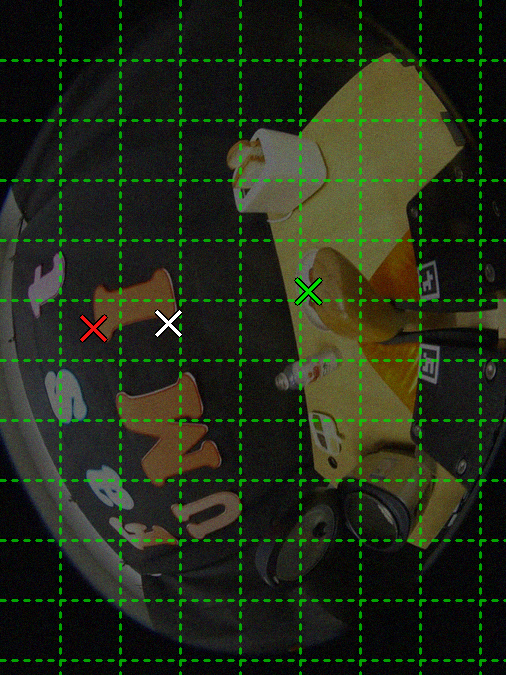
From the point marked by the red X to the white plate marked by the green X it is 27.7 in.
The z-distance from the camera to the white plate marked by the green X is 22.2 in.
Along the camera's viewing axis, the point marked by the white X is 23.7 in out.
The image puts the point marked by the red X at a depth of 19.9 in.
